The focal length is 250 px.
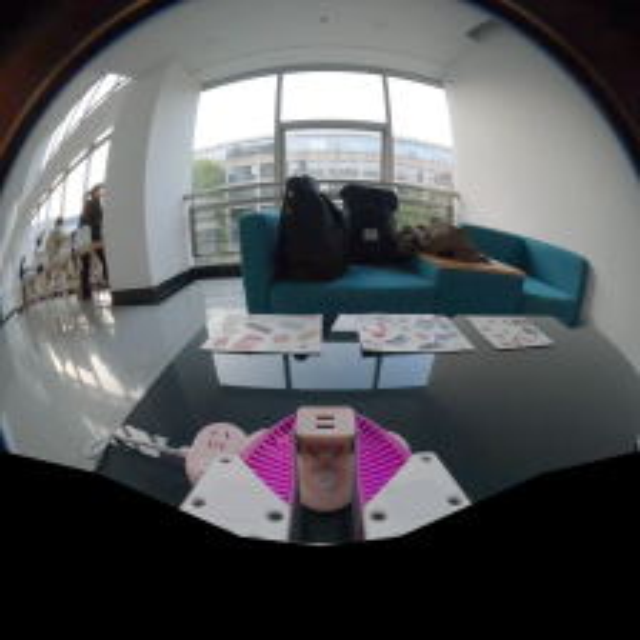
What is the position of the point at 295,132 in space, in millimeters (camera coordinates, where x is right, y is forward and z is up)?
(-296, 2341, 2211)

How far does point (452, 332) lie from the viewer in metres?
0.44

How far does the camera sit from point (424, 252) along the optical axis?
0.97 meters

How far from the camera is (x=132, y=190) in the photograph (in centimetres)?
164.7

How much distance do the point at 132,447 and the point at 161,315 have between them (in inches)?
76.31

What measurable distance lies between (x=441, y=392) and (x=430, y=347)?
117 millimetres

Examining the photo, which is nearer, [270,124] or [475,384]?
[475,384]

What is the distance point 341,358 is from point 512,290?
88.0 centimetres

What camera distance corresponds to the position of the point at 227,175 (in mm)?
2533

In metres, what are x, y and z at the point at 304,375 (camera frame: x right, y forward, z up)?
(-0.023, 0.338, -0.077)

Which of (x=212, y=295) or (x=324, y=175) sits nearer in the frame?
(x=212, y=295)

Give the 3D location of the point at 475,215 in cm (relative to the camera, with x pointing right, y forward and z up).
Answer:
(158.6, 202.9, 105.9)

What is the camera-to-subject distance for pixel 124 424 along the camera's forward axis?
0.708 ft

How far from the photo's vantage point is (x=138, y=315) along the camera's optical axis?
5.896ft

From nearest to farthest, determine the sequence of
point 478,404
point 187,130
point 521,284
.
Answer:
point 478,404, point 521,284, point 187,130

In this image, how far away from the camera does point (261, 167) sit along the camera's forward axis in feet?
8.20

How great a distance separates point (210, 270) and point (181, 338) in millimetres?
1617

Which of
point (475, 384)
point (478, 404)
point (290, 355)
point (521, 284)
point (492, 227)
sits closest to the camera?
point (478, 404)

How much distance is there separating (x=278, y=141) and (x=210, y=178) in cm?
96.7

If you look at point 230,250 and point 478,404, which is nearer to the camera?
point 478,404

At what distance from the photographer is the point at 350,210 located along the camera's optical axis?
1.17m

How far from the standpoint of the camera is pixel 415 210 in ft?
8.22

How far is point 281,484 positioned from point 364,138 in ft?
10.42
